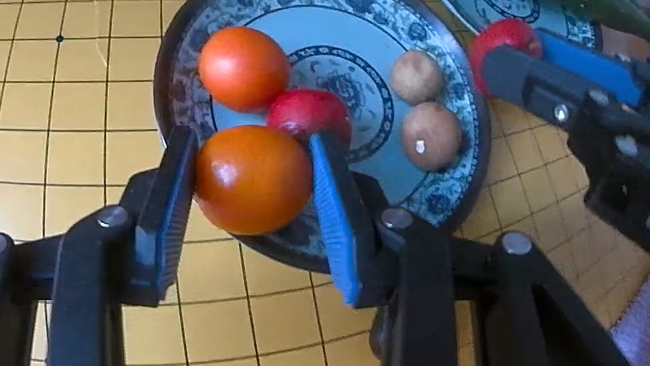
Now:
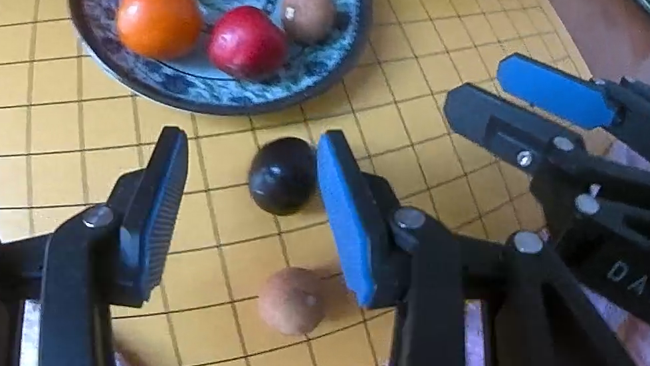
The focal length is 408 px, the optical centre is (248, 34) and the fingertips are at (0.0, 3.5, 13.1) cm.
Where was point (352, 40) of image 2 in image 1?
[473, 169]
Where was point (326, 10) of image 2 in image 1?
[452, 135]
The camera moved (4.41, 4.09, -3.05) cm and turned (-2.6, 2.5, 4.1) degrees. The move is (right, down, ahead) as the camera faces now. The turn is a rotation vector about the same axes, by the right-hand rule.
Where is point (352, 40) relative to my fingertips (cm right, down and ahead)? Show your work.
In image 1: (473, 169)
Lens distortion: too large to triangulate
Depth ~ 18.4 cm
Right of the camera = (x - centre x) * depth / focal length = (352 - 248) * 18.4 / 408 = 4.7 cm
Down from the camera = (y - centre y) * depth / focal length = (40 - 34) * 18.4 / 408 = 0.3 cm
From the fingertips = (right, down, depth) - fingertips = (4.7, 0.3, 18.4) - (0.0, 3.5, 13.1) = (4.7, -3.2, 5.3) cm
Is that point where the fingertips would close? no
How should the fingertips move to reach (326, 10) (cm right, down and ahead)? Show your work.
In image 1: (452, 135)
Lens distortion: too large to triangulate
Depth ~ 17.9 cm
Right of the camera = (x - centre x) * depth / focal length = (326 - 248) * 17.9 / 408 = 3.4 cm
Down from the camera = (y - centre y) * depth / focal length = (10 - 34) * 17.9 / 408 = -1.1 cm
From the fingertips = (right, down, depth) - fingertips = (3.4, -1.1, 17.9) - (0.0, 3.5, 13.1) = (3.4, -4.6, 4.8) cm
Is that point where the fingertips would close? no
